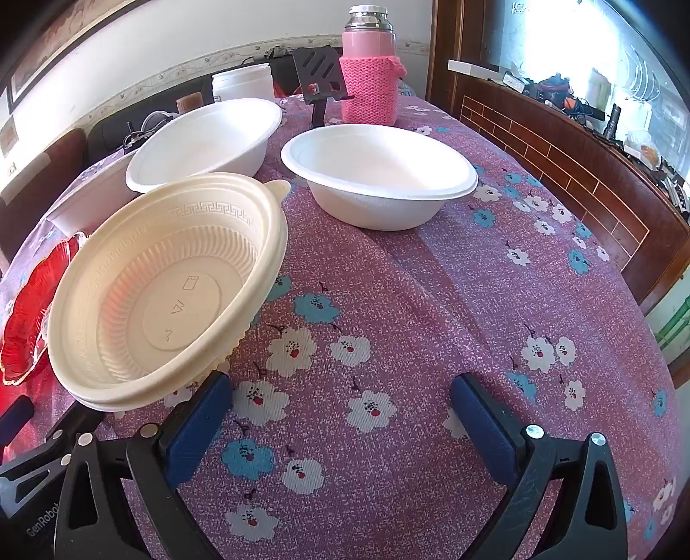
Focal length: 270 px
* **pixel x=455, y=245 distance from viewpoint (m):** 0.167
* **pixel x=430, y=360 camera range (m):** 0.116
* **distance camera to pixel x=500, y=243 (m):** 0.170
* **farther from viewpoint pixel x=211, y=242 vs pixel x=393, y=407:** pixel x=211, y=242
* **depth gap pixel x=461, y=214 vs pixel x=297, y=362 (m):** 0.068
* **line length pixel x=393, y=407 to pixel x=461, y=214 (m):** 0.158
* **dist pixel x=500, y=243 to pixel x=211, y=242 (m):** 0.204
